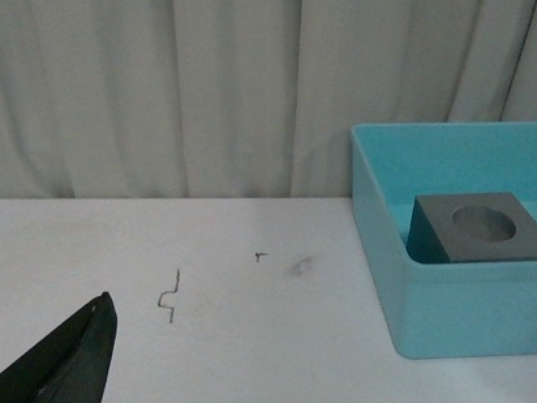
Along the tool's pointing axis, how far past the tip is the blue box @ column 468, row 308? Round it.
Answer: around 0.21 meters
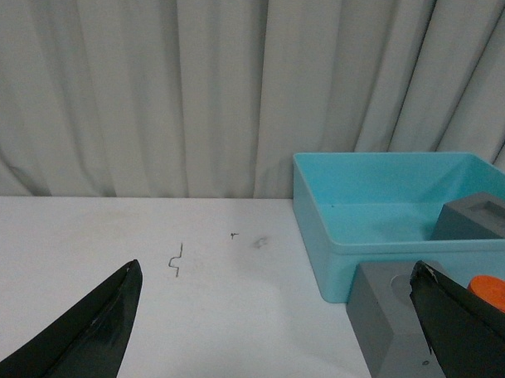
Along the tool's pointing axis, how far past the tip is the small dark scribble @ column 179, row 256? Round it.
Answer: around 0.30 meters
